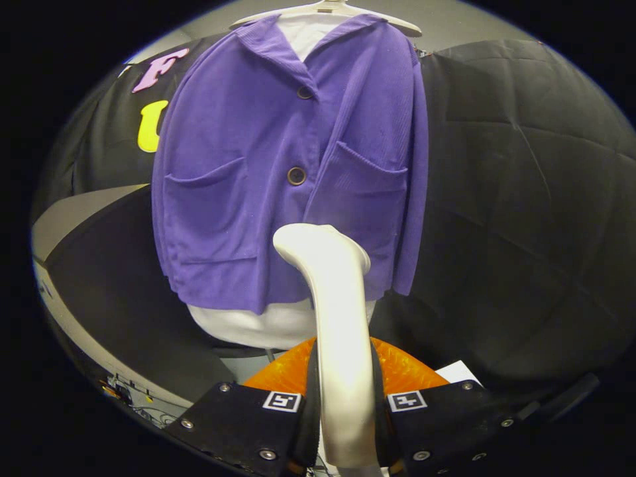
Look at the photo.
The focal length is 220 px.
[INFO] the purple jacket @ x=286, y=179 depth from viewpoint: 9.7 inches
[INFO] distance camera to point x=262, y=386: 3.0 inches
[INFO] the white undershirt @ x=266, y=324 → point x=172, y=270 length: 7.1 inches
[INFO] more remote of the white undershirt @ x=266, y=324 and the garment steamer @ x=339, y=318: the white undershirt
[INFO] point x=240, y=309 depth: 11.7 inches
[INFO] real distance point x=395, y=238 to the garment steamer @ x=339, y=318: 8.8 inches
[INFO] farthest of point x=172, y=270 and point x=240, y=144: point x=172, y=270
